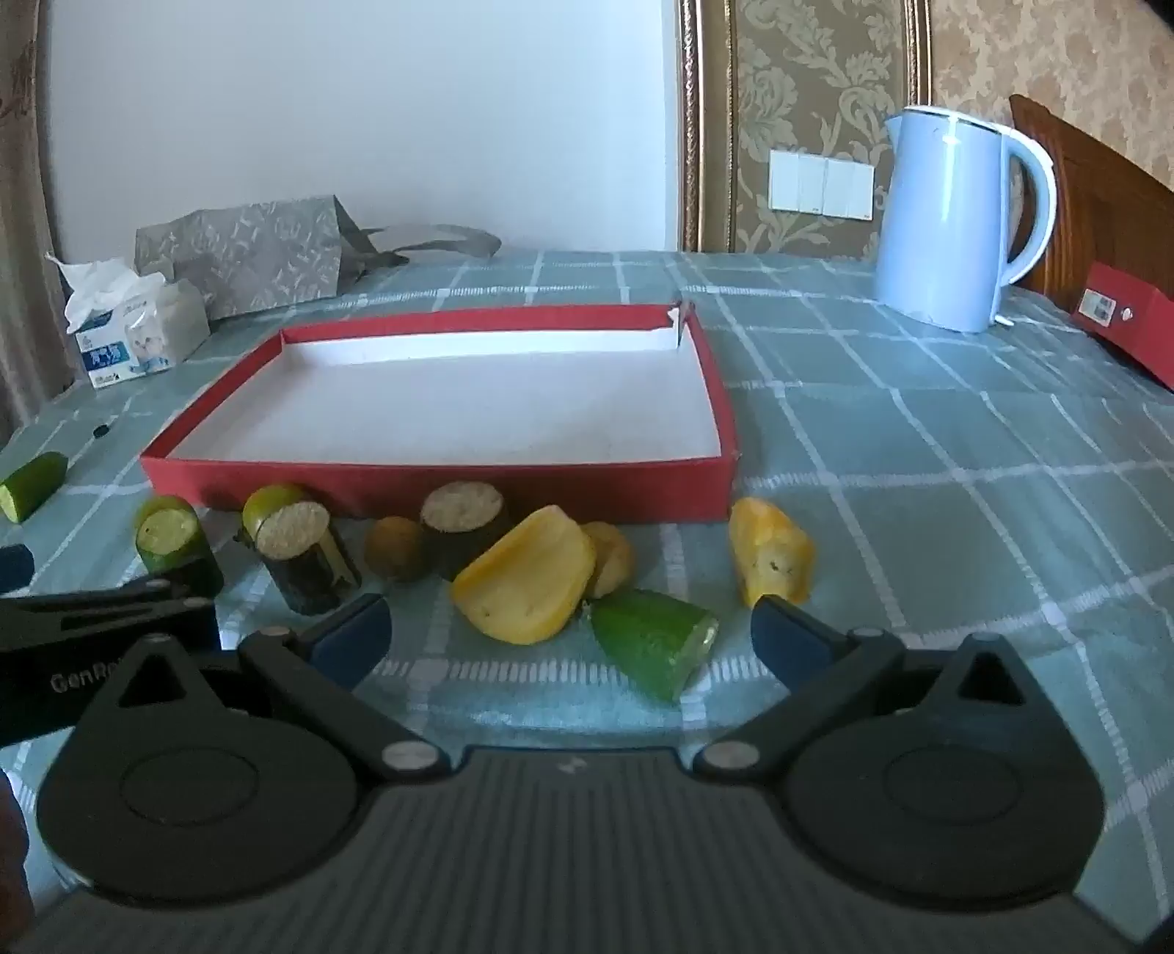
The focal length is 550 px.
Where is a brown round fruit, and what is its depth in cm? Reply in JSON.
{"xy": [393, 551], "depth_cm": 20.7}
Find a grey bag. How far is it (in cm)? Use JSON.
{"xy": [258, 256], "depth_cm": 51.3}
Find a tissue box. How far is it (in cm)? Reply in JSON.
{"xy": [161, 326], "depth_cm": 41.5}
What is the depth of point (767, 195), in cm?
68.4
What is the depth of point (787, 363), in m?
0.377
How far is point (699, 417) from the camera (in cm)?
30.4
